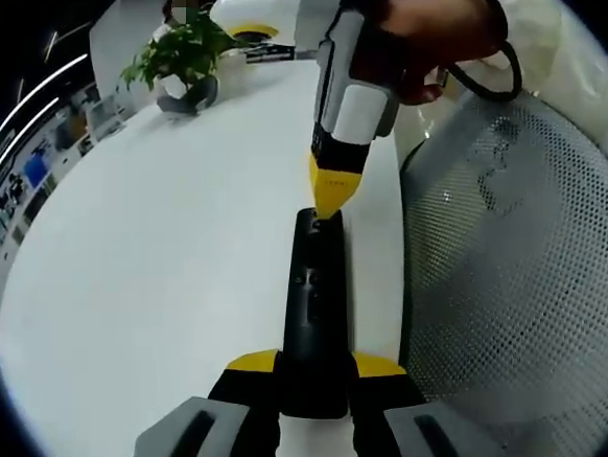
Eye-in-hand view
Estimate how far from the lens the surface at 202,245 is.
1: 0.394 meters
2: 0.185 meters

2

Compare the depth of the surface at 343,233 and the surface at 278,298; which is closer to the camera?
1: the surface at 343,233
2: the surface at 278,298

2

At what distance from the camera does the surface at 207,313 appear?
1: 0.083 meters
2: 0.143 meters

2

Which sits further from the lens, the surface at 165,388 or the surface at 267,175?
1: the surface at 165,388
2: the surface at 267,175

2

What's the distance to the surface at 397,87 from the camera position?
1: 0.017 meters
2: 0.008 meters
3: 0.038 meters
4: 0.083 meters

4

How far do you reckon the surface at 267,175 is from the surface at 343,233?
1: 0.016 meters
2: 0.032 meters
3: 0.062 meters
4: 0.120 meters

4

